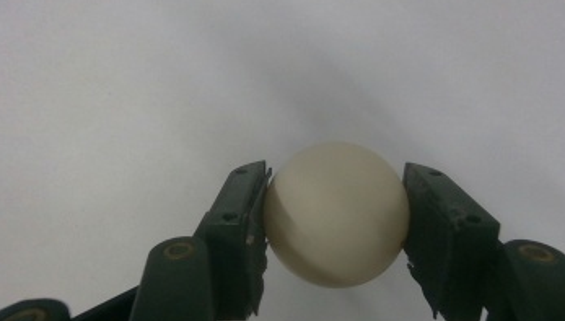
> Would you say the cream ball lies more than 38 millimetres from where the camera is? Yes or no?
yes
